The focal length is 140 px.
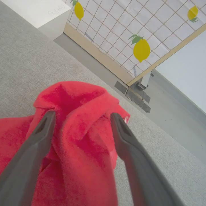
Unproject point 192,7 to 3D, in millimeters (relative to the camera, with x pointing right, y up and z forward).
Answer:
(291, 311, 501)

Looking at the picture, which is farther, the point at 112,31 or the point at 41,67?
the point at 112,31

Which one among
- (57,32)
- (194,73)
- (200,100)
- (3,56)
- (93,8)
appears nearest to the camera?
(3,56)

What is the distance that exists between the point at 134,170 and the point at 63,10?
0.719 meters

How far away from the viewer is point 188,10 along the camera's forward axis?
510mm

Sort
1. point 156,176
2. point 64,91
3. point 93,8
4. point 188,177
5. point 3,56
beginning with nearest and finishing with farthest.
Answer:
point 156,176 → point 64,91 → point 3,56 → point 188,177 → point 93,8

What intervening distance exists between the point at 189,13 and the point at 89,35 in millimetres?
407

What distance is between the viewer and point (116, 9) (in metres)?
0.577

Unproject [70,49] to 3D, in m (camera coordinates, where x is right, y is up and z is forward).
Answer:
(-0.177, 0.289, 0.747)

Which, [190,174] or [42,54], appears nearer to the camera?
[42,54]

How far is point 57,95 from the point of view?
106 mm

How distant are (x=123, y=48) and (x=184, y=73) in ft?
1.329

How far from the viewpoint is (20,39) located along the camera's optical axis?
193 millimetres

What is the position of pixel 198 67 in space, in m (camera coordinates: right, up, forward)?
(0.486, 0.186, 0.813)

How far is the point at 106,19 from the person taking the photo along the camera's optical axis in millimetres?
618

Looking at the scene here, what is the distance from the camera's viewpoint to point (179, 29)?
559mm

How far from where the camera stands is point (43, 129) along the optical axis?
0.269 ft

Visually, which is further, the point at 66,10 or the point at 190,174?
the point at 66,10

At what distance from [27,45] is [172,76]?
0.878m

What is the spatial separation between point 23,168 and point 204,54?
911mm

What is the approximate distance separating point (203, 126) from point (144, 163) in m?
1.197

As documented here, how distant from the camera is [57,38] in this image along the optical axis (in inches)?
28.75

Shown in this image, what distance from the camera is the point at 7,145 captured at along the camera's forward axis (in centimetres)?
10.5
